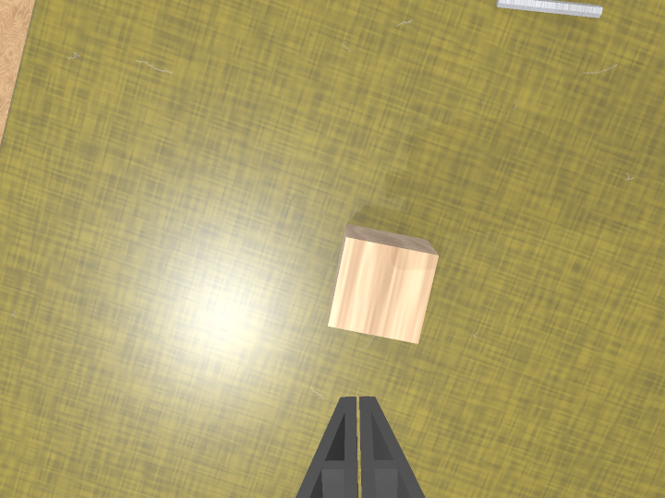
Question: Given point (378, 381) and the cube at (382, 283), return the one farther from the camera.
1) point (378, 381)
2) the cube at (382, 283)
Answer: 1

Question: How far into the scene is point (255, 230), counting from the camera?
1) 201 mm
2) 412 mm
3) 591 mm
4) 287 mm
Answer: 4

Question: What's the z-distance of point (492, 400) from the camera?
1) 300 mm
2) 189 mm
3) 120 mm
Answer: 1

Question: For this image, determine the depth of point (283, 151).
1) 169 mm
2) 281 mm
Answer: 2

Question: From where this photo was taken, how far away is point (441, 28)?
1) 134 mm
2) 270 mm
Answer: 2

